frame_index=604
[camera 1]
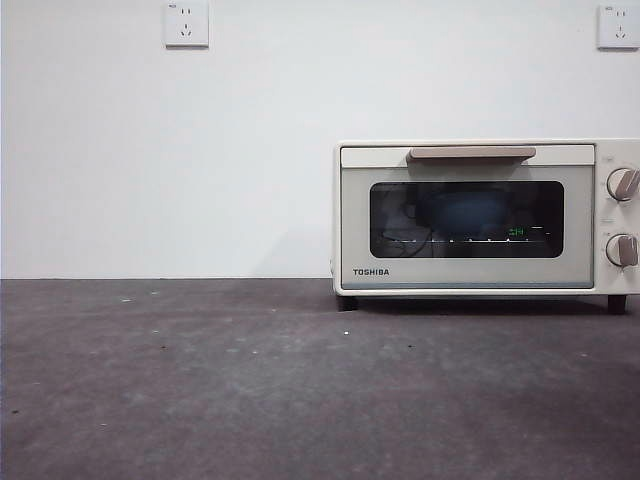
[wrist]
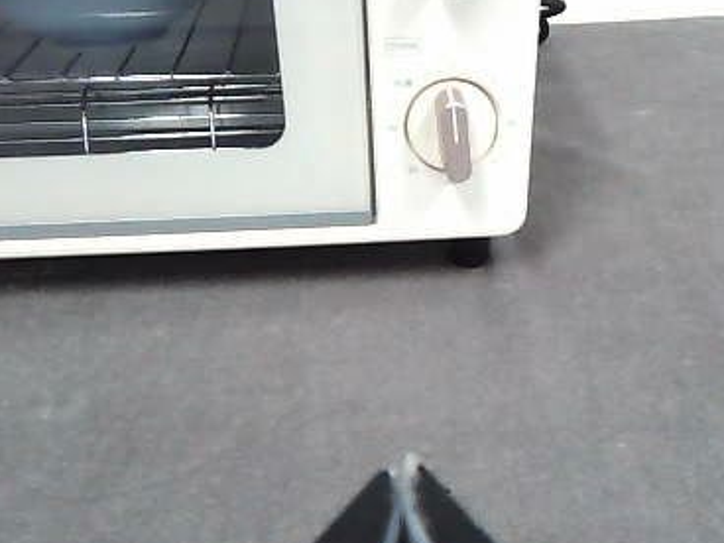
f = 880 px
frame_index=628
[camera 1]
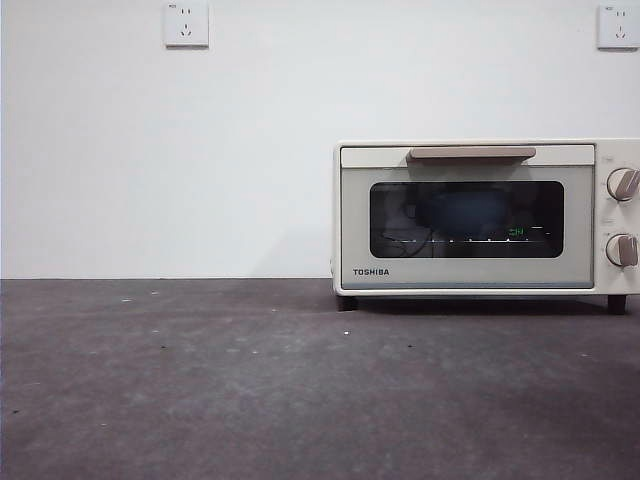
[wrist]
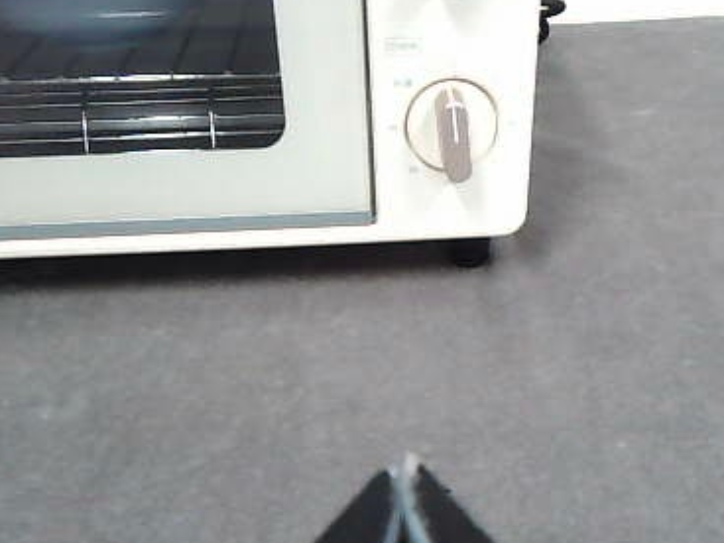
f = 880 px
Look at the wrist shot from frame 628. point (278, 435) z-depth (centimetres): 31
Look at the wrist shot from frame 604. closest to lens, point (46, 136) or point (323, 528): point (323, 528)
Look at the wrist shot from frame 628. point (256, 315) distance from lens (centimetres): 38
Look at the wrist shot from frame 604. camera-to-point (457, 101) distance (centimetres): 34
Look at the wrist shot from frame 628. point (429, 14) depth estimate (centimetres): 33
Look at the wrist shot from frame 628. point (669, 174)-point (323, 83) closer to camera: point (323, 83)
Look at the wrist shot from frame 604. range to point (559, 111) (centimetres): 57
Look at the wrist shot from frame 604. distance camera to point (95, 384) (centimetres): 34
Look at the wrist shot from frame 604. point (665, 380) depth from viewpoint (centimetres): 33
